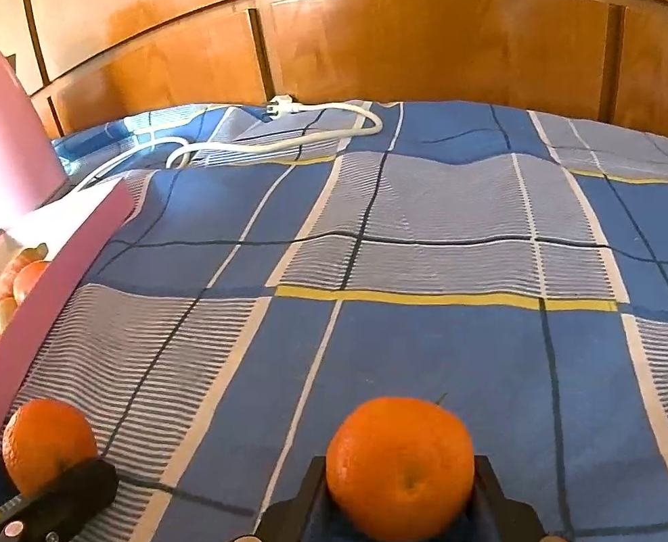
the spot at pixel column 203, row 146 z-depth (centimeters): 33.4
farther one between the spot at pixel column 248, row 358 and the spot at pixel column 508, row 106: spot at pixel column 508, row 106
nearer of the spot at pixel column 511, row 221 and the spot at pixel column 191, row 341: spot at pixel column 191, row 341
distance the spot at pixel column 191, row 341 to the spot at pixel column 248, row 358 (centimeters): 3.5
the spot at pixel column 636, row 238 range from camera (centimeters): 20.0
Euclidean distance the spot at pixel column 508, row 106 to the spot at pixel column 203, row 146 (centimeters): 29.4
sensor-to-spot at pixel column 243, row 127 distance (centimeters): 44.0
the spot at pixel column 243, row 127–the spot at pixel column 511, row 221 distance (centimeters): 32.6
